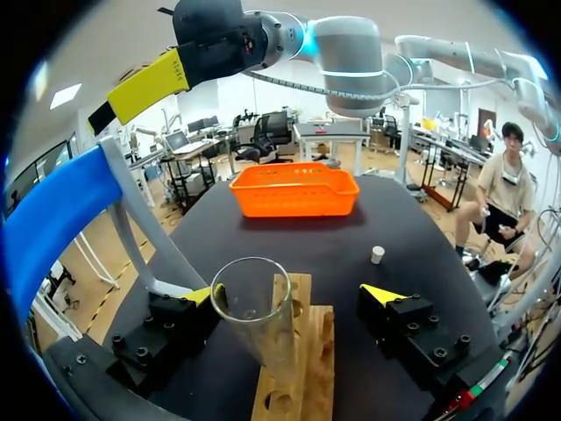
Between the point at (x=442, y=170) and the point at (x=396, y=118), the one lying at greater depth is the point at (x=396, y=118).
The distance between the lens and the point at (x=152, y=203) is 237 centimetres.
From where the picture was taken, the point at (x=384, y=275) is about 28 centimetres away.
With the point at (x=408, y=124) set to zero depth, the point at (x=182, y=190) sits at 39 centimetres.
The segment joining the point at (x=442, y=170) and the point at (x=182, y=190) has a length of 477 centimetres.
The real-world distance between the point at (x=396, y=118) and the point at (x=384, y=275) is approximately 503 centimetres.
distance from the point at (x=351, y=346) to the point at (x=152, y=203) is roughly 316 centimetres
